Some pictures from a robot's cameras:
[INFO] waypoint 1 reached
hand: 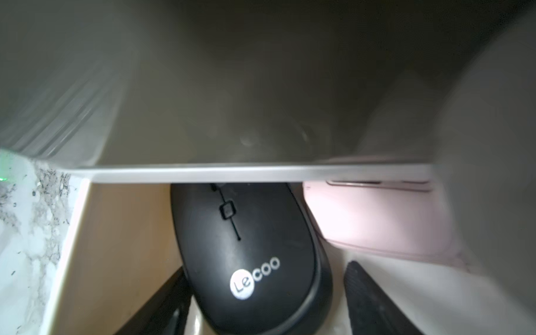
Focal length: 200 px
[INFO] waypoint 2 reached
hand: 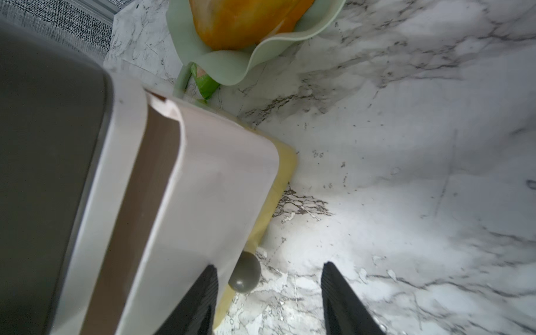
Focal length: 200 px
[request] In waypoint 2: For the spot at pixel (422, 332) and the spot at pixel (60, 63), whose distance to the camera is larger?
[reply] the spot at pixel (422, 332)
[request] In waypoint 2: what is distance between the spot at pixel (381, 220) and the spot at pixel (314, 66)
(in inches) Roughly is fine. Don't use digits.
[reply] five inches
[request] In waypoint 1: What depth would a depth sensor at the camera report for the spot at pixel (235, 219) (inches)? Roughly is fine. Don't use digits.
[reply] four inches
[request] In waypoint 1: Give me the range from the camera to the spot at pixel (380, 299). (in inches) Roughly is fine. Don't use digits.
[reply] three inches
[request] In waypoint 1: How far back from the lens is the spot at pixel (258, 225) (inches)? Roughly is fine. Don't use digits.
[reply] four inches
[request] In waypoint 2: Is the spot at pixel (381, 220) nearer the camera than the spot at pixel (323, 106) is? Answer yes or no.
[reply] yes
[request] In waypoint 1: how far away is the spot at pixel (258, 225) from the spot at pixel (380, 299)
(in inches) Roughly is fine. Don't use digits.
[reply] two inches
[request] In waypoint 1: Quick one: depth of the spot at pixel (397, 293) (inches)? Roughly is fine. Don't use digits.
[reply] four inches
